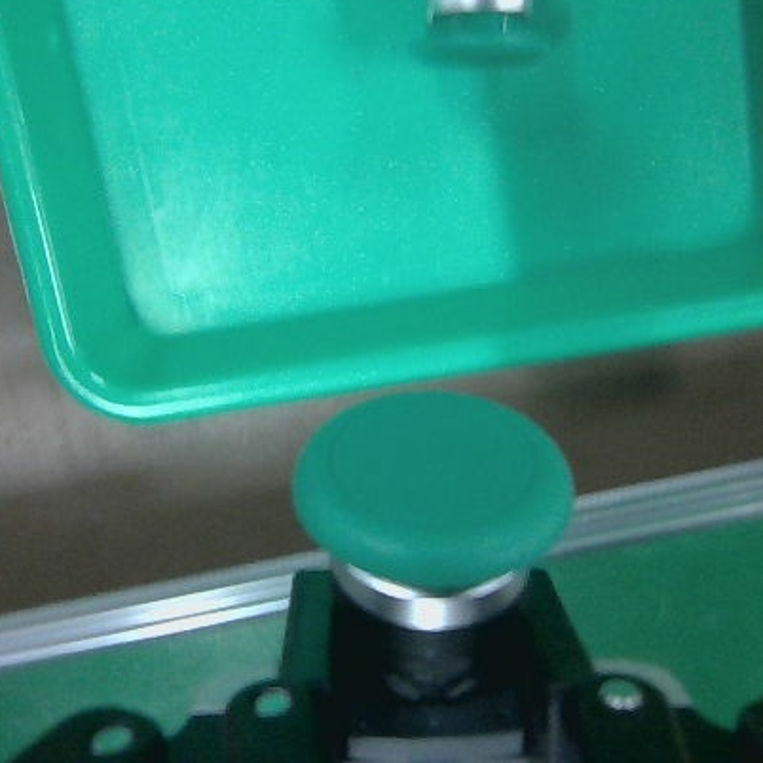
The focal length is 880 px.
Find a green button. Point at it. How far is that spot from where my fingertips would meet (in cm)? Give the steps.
Where the fingertips would meet: at (419, 625), depth ≈ 16.0 cm
Green button: at (437, 492), depth ≈ 13.0 cm
Ahead = object depth − fingertip depth = 13.0 − 16.0 = -3.0 cm
Right of the fingertips ≈ 0.0 cm
Down from the fingertips ≈ -3.0 cm
Straight-line distance = √(ahead² + right² + down²) = √((-3.0)² + 0.0² + (-3.0)²) = 4.2 cm
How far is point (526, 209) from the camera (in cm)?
27.3
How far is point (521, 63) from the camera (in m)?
0.26
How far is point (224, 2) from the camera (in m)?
0.26
